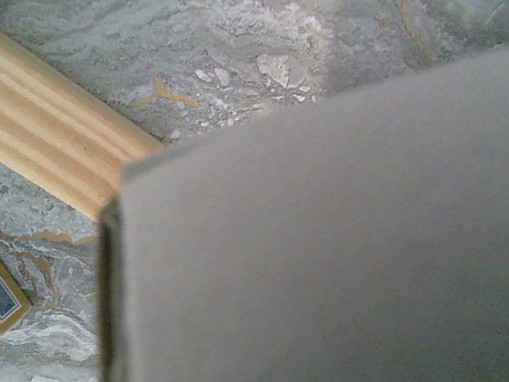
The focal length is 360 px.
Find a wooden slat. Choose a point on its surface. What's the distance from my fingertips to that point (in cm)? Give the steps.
Where the fingertips would meet: pixel (274, 358), depth: about 9.3 cm
Wooden slat: pixel (48, 138), depth: about 10.0 cm
Forward = object depth - fingertip depth = 10.0 - 9.3 = 0.7 cm
Right of the fingertips: about -6.3 cm
Down from the fingertips: about -5.8 cm
Straight-line distance = sqrt(forward^2 + right^2 + down^2) = sqrt(0.7^2 + (-6.3)^2 + (-5.8)^2) = 8.6 cm
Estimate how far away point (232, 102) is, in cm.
11.1
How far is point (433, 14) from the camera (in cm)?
10.3
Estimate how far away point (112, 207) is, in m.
0.105
